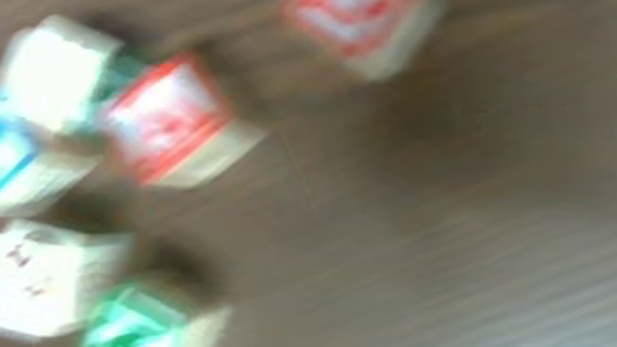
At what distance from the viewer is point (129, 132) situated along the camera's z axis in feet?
0.679

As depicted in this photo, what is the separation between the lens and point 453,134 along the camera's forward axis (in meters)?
0.203

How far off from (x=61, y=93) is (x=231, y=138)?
0.058 metres

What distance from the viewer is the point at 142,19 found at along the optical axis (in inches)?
9.64

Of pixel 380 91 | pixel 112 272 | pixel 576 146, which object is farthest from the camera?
pixel 112 272

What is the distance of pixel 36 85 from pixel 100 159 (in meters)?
0.037

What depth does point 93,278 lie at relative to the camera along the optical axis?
0.226 metres

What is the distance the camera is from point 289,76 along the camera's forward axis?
8.81 inches

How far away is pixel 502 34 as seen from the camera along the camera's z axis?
20.0cm

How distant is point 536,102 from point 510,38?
2.4cm

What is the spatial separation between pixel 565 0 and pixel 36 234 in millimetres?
190

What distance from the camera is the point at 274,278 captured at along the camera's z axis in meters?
0.220

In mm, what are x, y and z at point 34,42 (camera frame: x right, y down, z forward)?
(-90, -44, 222)

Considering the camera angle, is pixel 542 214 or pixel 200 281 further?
pixel 200 281

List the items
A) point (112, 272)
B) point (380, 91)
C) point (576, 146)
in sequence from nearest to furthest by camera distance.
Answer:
point (576, 146) → point (380, 91) → point (112, 272)

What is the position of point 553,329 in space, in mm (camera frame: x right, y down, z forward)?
(79, 50, 187)

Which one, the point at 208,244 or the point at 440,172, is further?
the point at 208,244

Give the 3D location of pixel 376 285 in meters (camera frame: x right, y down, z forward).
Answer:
(0.024, 0.038, 0.208)

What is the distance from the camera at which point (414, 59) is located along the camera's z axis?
0.209m

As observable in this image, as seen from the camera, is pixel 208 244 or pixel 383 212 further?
pixel 208 244

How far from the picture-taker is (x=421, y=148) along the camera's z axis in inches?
8.12

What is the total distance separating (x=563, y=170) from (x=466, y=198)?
33 mm

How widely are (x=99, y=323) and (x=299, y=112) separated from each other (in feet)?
0.312
